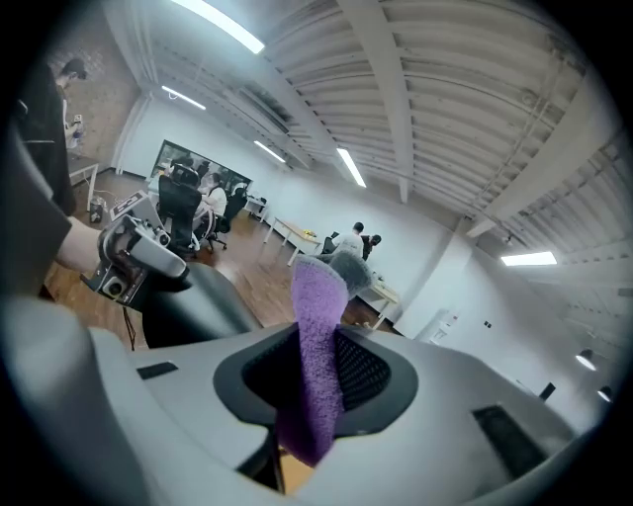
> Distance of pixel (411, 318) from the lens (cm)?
272.9
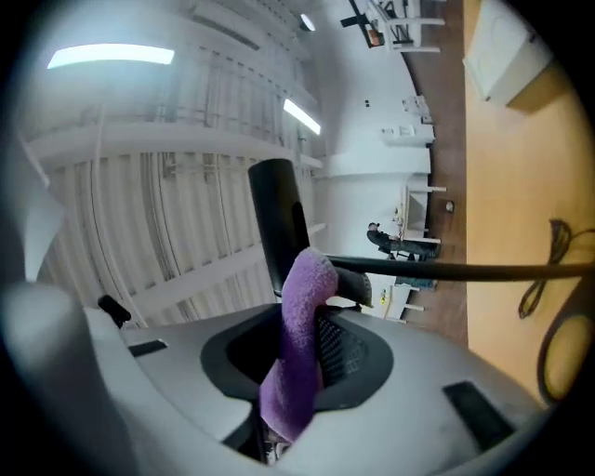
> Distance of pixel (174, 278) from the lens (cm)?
130.1
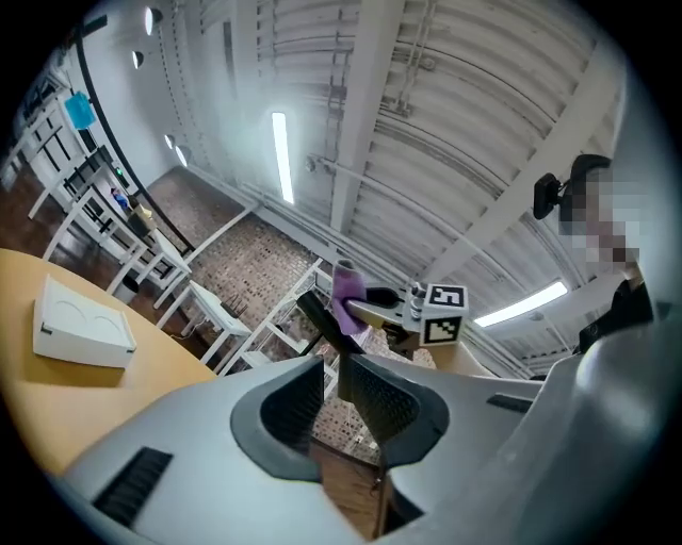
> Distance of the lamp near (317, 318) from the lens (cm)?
33.1
